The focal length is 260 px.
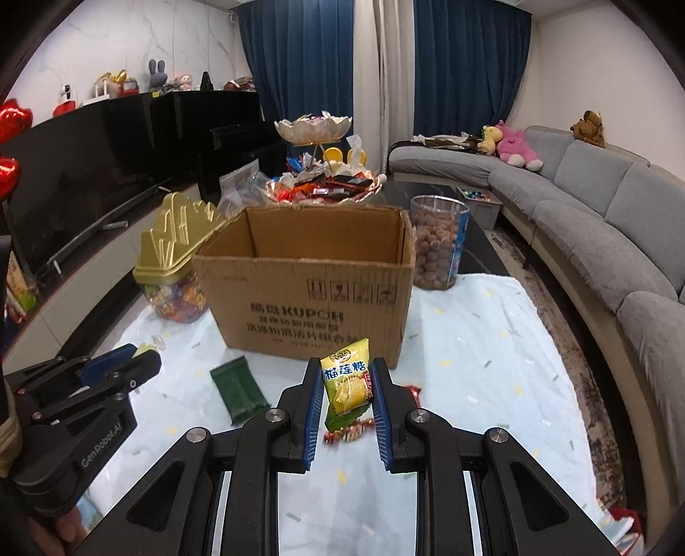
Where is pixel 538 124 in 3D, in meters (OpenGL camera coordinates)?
(2.026, 1.796, -1.788)

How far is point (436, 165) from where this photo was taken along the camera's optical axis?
1636mm

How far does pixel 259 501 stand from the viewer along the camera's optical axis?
0.135ft

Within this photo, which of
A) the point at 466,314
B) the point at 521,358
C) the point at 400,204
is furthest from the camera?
the point at 400,204

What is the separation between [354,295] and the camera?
9.57 inches

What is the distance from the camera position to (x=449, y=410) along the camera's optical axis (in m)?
0.26

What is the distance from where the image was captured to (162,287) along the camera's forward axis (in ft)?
1.11

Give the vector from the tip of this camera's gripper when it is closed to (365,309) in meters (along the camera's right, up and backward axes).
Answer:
(0.017, 0.022, -0.122)

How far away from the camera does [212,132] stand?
1280mm

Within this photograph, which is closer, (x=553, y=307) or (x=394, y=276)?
(x=394, y=276)

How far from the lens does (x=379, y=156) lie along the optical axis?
2293 millimetres

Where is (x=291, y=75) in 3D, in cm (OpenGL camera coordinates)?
(-53.4, 212.2, -186.0)

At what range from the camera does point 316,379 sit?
3.70 inches

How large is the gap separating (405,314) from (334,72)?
103.51 inches

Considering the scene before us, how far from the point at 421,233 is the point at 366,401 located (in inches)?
13.65

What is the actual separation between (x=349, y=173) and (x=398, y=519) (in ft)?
2.40

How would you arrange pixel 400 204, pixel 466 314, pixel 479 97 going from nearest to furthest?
1. pixel 466 314
2. pixel 400 204
3. pixel 479 97

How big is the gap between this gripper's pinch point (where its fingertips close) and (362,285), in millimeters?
114

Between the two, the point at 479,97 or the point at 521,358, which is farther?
the point at 479,97

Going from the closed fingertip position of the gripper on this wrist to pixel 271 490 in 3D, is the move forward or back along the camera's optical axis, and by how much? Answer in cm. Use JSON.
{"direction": "back", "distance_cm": 8.2}

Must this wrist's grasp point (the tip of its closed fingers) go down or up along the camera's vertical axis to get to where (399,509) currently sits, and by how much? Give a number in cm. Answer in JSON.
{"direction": "down", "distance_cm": 16.1}

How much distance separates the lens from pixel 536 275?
3.771 feet

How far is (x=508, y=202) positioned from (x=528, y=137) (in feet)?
4.18

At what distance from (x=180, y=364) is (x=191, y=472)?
0.34 metres

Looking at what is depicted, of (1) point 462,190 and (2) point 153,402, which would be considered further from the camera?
(1) point 462,190

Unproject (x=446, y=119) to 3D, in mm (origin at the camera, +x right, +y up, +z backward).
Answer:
(977, 1704, -2030)

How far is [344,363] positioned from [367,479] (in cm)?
17.9
